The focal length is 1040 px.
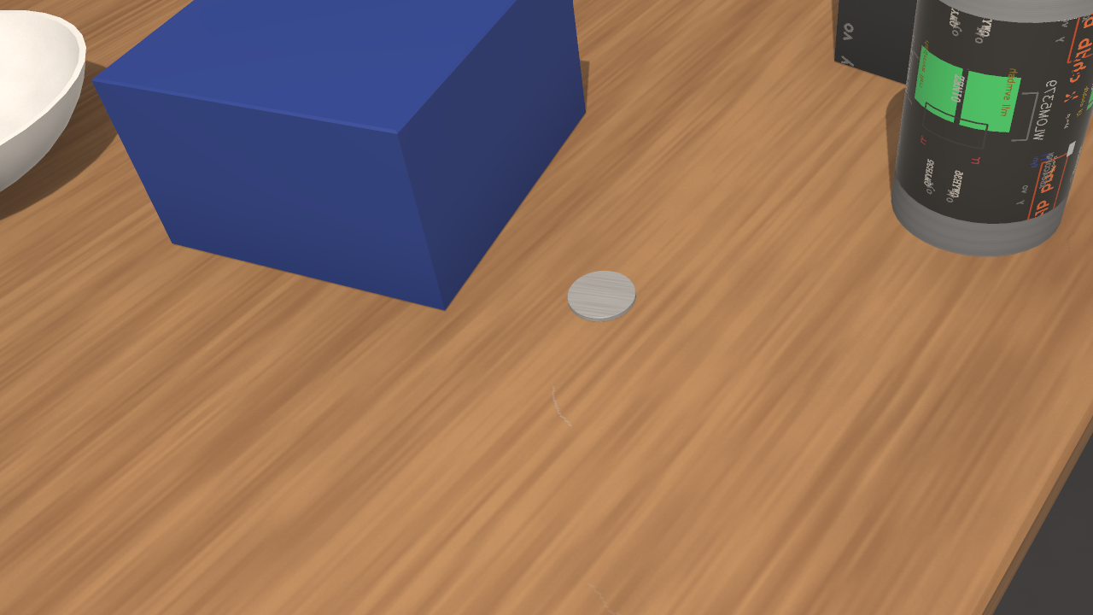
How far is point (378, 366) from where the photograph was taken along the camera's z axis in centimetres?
36.0

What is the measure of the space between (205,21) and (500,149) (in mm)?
121

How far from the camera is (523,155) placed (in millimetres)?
407

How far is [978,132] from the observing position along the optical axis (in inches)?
12.96

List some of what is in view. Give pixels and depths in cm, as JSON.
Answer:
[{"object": "coin", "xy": [601, 295], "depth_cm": 36.8}]

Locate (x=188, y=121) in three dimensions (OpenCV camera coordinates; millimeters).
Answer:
(-125, -65, 363)

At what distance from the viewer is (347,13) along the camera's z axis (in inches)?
15.02

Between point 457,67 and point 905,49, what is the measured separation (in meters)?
0.20

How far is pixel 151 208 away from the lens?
0.44 m

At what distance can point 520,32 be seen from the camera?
382 mm

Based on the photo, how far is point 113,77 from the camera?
0.37 m

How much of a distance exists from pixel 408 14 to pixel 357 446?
0.511ft

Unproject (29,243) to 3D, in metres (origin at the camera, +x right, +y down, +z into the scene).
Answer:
(-0.218, -0.027, 0.438)

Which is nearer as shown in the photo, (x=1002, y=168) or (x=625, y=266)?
(x=1002, y=168)

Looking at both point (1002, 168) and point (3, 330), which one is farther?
point (3, 330)

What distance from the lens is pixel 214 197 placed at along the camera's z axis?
388 mm

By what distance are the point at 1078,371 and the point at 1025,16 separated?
0.357ft
